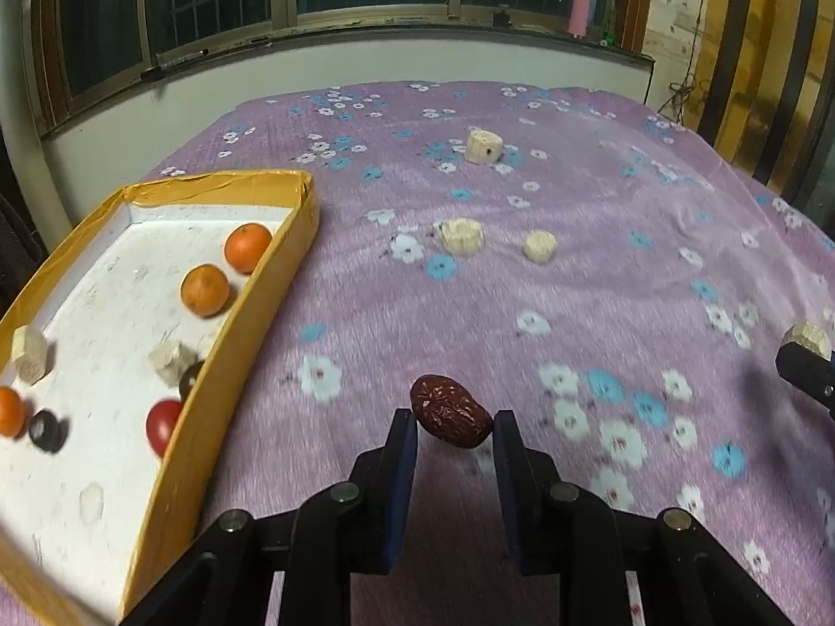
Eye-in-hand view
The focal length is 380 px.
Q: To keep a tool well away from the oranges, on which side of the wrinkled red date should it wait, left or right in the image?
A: Right.
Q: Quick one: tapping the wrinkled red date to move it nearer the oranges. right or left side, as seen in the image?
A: Right.
